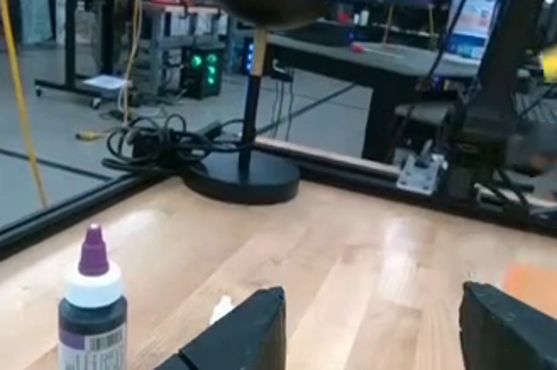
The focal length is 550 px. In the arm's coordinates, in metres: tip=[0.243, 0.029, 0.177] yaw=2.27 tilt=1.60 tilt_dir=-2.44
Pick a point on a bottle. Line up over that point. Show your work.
Bottle: pixel (93, 310)
Spot straight below the gripper: below the picture
Gap right in the picture ≈ -0.108 m
Gap up in the picture ≈ 0.147 m
Picture right, in the arm's axes = (cos(yaw), sin(yaw)) = (cos(2.27), sin(2.27)) = (-0.644, 0.765)
Picture up, in the arm's axes = (-sin(yaw), cos(yaw)) = (-0.765, -0.644)
Move = gap right × picture right + gap up × picture up = -0.108 × (-0.644, 0.765) + 0.147 × (-0.765, -0.644) = (-0.043, -0.177) m
Goal = tip + move = (0.243, 0.029) + (-0.043, -0.177) = (0.200, -0.148) m
Length of the move = √((-0.043)² + (-0.177)²) = 0.182 m
Lined up already (within 0.02 m)? 0.182 ≥ 0.02, so no
